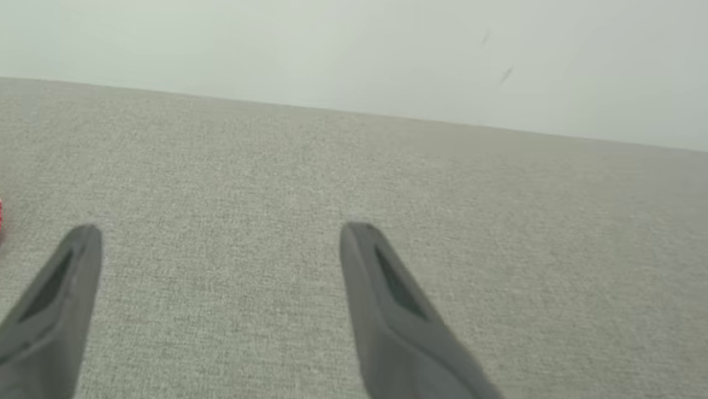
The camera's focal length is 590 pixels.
distance from camera to the spot at pixel <680, 103> - 0.730 m
distance from camera to the spot at pixel <396, 30> - 0.645 m
distance from camera to the spot at pixel <409, 381> - 0.083 m
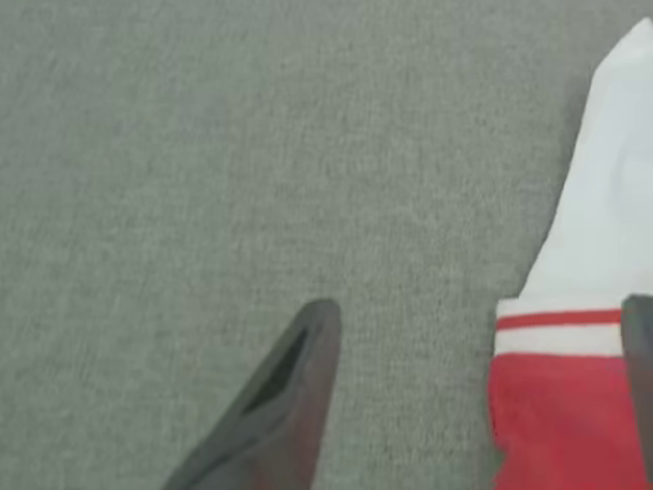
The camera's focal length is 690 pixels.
distance from camera to the spot at pixel <557, 278> - 0.188 m
distance from camera to the spot at pixel <618, 202> - 0.200 m
distance from camera to the spot at pixel <652, 79> - 0.215 m
